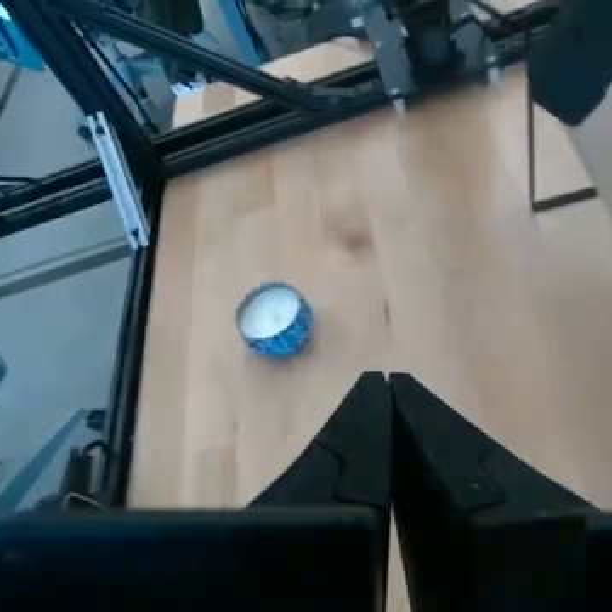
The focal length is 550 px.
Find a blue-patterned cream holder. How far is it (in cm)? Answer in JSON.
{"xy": [283, 340], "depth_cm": 44.5}
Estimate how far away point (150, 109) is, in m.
0.658
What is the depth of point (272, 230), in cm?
56.6
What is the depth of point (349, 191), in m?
0.566
